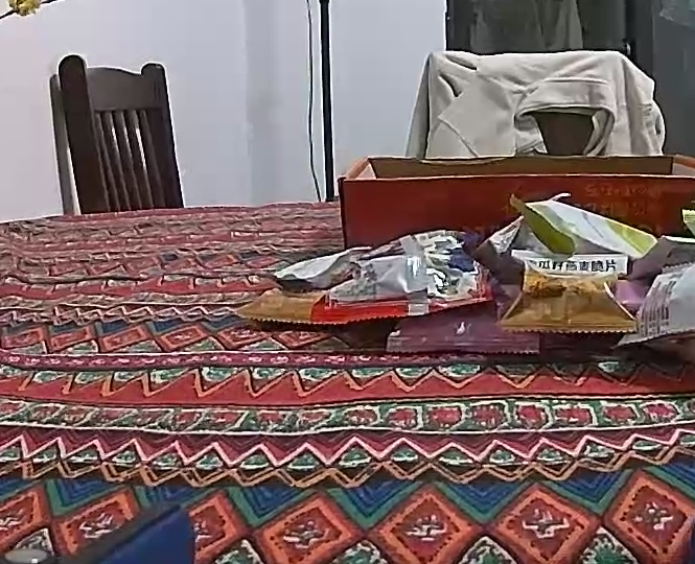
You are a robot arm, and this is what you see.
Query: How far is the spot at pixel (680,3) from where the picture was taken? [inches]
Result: 98.6 in or so.
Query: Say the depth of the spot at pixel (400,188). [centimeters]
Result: I'd estimate 55.9 cm.
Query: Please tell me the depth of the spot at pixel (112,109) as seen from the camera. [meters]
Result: The camera is 1.222 m from the spot at pixel (112,109).
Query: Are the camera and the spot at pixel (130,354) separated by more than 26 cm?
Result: yep
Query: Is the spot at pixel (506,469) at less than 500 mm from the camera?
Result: yep
